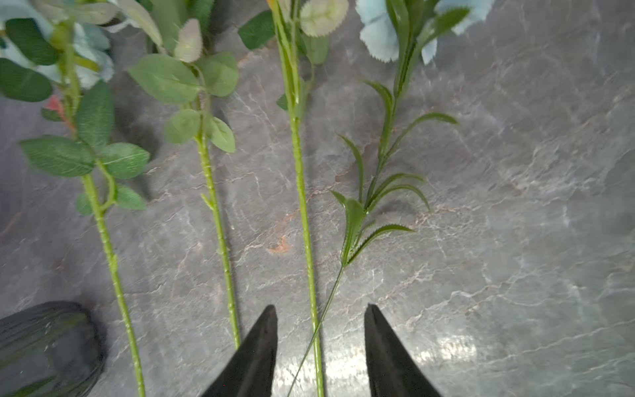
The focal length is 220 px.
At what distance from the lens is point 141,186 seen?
21.9 centimetres

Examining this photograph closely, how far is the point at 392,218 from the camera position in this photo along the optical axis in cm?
16.0

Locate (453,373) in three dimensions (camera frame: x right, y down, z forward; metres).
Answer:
(0.092, 0.113, 0.151)

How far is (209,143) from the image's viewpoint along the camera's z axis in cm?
19.8

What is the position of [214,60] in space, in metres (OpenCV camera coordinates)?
(-0.087, -0.105, 0.187)

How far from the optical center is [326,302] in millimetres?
173

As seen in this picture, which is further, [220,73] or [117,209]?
[117,209]

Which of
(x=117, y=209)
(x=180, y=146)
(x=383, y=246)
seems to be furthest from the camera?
(x=117, y=209)

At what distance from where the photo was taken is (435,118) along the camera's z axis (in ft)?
0.50

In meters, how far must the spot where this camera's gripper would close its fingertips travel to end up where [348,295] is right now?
0.08

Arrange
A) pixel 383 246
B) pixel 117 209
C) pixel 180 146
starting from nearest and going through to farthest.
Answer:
pixel 383 246, pixel 180 146, pixel 117 209

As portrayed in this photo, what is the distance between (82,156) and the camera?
0.19 m

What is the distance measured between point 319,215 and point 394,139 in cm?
7.5

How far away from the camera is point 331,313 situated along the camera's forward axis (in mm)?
172

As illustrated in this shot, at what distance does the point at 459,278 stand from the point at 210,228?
19.9 cm

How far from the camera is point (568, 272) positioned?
13.4cm

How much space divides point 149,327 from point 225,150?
18.2cm

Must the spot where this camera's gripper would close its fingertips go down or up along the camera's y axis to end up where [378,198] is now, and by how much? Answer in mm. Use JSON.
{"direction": "up", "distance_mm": 48}

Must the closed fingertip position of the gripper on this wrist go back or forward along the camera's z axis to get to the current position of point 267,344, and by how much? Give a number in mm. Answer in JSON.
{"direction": "back", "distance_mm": 17}

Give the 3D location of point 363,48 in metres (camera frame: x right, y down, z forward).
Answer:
(0.033, -0.099, 0.163)

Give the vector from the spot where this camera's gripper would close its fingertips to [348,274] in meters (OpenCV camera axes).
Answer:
(0.022, 0.006, 0.073)

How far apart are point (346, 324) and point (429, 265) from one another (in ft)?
0.24

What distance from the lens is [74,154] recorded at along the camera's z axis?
0.19m

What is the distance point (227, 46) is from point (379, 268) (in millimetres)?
212

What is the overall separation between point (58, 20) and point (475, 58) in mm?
328

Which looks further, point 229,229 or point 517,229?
point 229,229

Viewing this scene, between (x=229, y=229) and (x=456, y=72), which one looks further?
(x=229, y=229)
